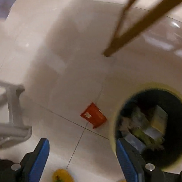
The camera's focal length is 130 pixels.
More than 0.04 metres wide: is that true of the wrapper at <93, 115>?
Yes.
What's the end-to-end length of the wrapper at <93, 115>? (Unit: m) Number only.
0.100
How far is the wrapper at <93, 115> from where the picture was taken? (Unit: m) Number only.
0.583
